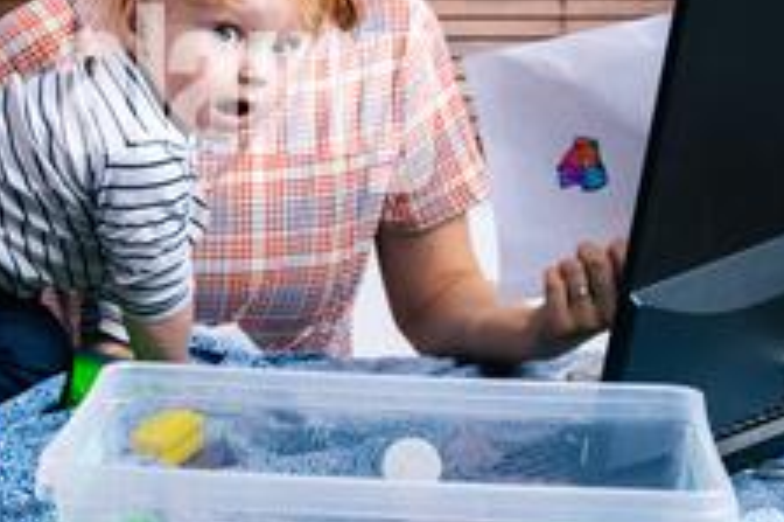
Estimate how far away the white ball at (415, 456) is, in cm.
108.3
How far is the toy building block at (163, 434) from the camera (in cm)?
105.3
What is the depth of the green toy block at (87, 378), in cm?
142.5
